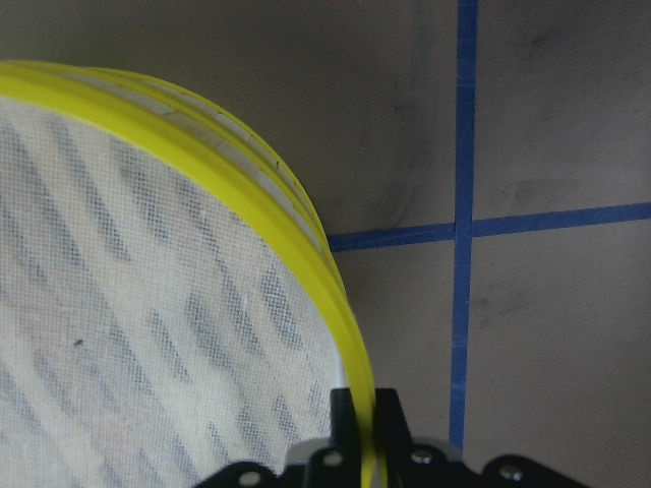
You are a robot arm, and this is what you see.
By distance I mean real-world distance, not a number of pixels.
distance the point at (31, 78) to the point at (162, 422):
12.9 centimetres
depth to the point at (469, 253):
26.6 centimetres
camera range to the point at (31, 78):
11.1 centimetres
farther of the point at (162, 422) and the point at (506, 232):
the point at (506, 232)
the point at (341, 28) distance to camera:
22.1 centimetres
range to the point at (392, 261):
26.3 centimetres
depth reading for the point at (584, 144):
25.4 centimetres
